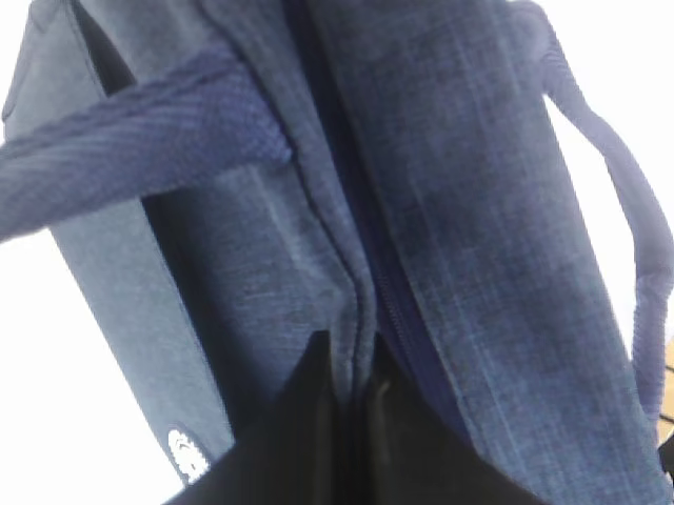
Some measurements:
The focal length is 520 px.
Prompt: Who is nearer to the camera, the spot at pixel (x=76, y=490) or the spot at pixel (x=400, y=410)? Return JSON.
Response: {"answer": "spot at pixel (x=400, y=410)"}

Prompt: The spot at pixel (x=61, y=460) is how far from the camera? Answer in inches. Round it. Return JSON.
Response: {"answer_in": 9}

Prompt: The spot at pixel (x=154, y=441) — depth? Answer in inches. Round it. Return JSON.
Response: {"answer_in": 10}

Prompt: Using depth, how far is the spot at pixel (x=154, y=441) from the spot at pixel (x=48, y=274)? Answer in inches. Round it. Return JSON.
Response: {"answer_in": 4}

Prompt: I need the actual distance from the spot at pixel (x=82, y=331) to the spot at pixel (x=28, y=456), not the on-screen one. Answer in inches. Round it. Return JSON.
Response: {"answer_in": 2}

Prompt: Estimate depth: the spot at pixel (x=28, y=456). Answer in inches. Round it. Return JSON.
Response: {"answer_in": 9}

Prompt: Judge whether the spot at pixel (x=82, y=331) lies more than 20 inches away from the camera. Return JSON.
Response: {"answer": false}

